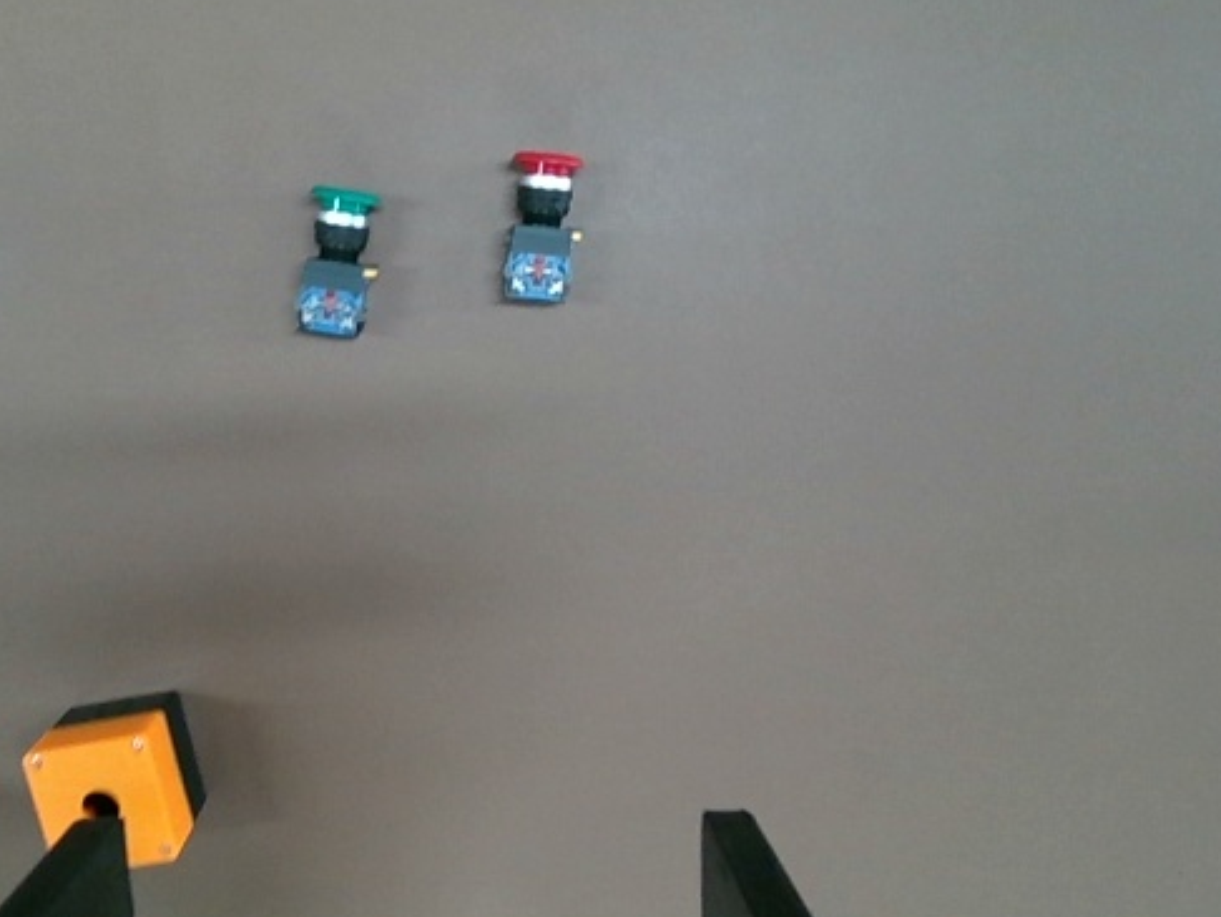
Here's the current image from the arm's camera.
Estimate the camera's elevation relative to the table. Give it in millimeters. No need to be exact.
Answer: 560
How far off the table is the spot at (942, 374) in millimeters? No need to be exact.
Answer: 0
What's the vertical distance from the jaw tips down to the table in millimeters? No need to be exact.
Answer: 411
